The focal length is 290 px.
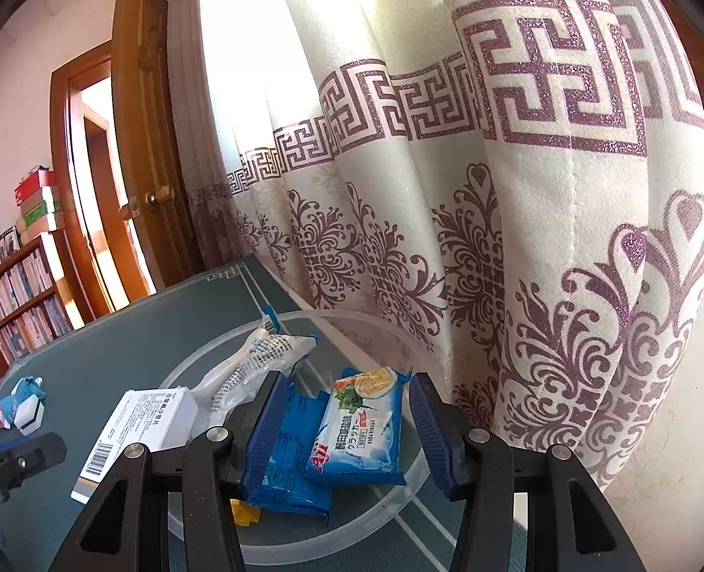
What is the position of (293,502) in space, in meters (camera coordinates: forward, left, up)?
(0.117, 0.029, -0.109)

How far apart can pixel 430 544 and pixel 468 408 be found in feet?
0.533

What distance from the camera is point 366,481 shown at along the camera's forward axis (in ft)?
0.380

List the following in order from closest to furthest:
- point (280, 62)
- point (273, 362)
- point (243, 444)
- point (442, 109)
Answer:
point (243, 444) → point (442, 109) → point (273, 362) → point (280, 62)

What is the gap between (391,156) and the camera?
0.144m

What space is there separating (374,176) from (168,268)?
0.777 metres

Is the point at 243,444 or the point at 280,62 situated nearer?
the point at 243,444

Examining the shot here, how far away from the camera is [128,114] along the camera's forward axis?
0.524 metres

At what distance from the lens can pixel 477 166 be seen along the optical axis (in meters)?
0.148

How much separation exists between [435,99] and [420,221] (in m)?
0.083

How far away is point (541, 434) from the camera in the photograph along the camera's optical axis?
0.107 m

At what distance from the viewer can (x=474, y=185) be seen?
0.515 feet

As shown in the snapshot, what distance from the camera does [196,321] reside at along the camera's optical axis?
385 mm

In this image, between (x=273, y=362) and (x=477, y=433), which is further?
(x=273, y=362)

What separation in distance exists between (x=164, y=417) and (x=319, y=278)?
0.736ft

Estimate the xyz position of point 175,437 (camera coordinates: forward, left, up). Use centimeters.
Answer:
(13.2, 10.3, -8.7)

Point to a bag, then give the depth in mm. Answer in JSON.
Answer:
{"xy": [260, 360], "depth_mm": 213}

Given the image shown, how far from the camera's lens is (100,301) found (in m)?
1.147
